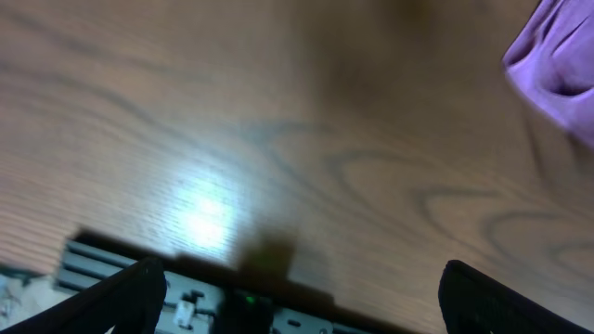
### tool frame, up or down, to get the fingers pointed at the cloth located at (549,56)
up

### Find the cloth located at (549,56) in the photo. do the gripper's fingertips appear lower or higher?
lower

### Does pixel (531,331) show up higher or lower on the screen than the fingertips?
lower

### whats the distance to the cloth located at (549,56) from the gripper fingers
~15.2 inches

